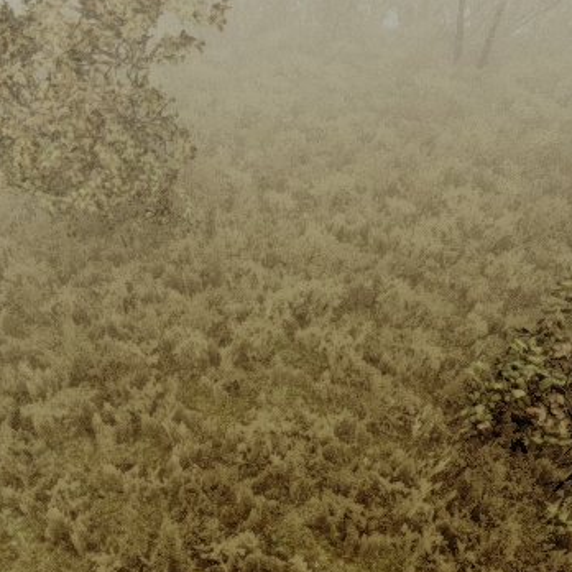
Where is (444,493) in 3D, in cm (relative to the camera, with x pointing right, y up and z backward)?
(152, -207, -531)

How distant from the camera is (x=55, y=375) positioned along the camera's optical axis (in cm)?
557

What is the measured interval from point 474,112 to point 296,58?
457 cm

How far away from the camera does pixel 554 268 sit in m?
8.22

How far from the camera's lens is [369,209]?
8.58 m

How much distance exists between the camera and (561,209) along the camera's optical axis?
8.57 metres

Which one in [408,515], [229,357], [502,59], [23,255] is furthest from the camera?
[502,59]

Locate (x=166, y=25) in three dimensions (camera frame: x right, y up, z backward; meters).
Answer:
(-3.49, 7.22, -15.47)

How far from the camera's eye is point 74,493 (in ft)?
15.0

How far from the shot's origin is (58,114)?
5.28 metres

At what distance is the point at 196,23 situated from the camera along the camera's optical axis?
6556 mm

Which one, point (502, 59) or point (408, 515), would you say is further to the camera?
point (502, 59)

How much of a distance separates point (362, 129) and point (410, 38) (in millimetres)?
5415

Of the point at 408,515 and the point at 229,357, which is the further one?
the point at 229,357

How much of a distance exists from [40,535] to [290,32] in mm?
13070

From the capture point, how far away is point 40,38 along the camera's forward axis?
5.64 meters

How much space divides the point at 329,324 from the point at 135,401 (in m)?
2.53

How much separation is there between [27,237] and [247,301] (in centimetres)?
337

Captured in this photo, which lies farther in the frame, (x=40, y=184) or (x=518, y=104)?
(x=518, y=104)

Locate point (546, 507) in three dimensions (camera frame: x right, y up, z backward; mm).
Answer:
(2274, -2006, -4958)

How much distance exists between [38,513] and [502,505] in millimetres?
4237

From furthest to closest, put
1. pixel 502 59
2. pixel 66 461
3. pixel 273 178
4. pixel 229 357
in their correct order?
pixel 502 59 > pixel 273 178 > pixel 229 357 > pixel 66 461

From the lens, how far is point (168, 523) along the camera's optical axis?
4.00 metres
